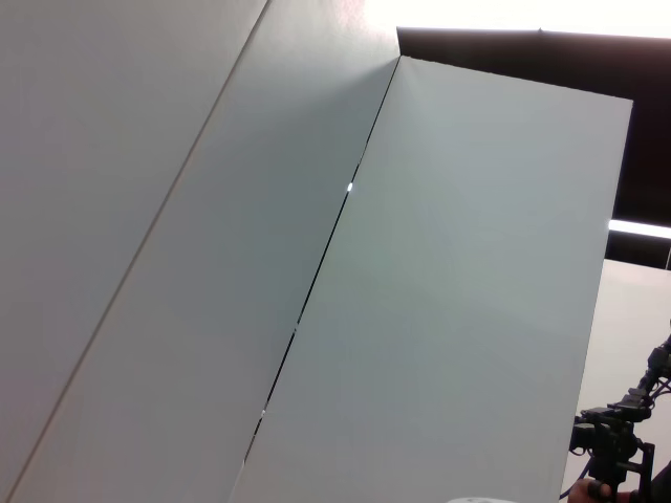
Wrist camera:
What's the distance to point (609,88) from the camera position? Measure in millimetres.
Somewhere near 2454 mm.
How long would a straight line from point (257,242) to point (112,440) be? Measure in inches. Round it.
11 in or so.
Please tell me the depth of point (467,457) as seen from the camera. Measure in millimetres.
Estimated at 823 mm.
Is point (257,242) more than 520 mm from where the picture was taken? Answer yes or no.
Yes
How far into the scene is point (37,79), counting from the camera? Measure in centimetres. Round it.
The depth is 40 cm.
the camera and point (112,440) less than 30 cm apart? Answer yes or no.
No
